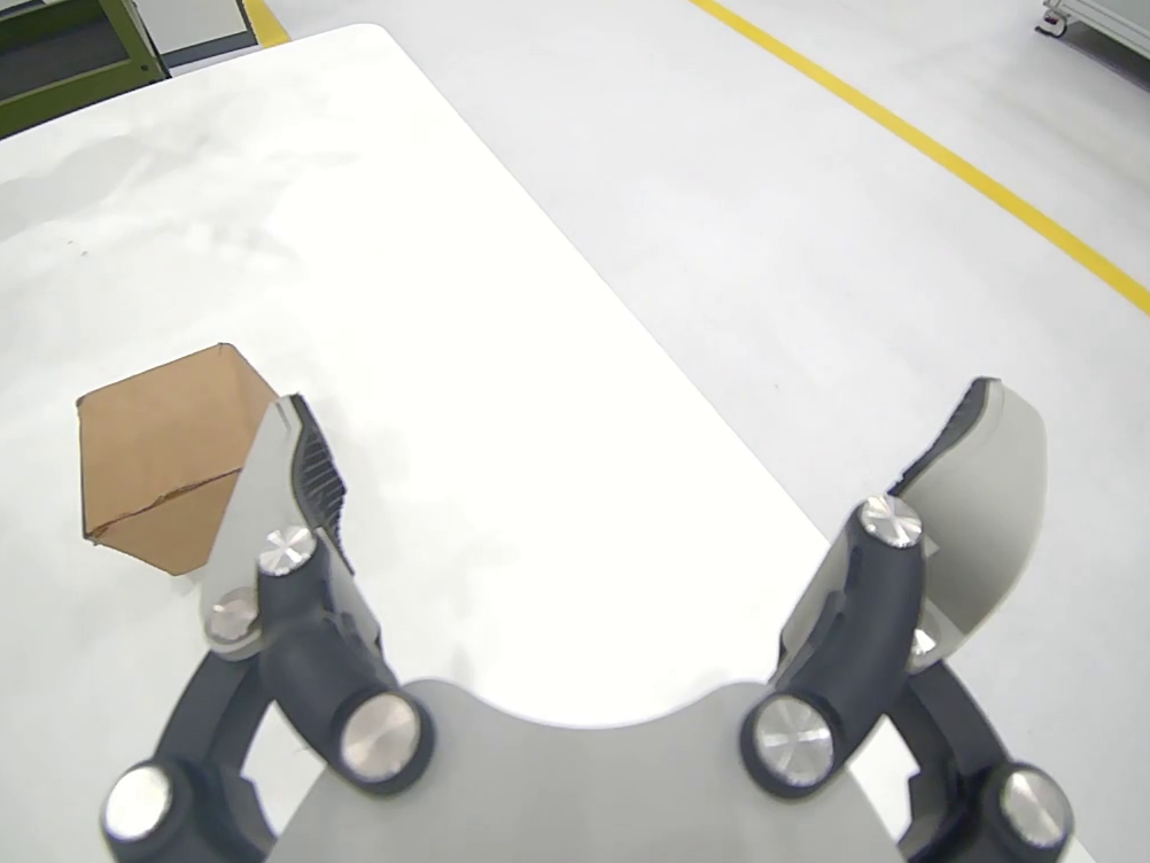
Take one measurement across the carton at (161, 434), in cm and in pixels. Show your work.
True size ≈ 10.3 cm
Edges: (113, 547), (197, 351)
Size in the image = √((197 - 113)² + (547 - 351)²) = 213 px
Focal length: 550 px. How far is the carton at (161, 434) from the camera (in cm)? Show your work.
Depth = focal length × true size / size in the image = 550 × 10.3 / 213 = 26.6 cm
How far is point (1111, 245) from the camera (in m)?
1.495
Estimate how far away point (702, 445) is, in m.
0.369
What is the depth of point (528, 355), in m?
0.398
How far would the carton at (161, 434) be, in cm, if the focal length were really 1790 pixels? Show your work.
Depth = focal length × true size / size in the image = 1790 × 10.3 / 213 = 86.6 cm
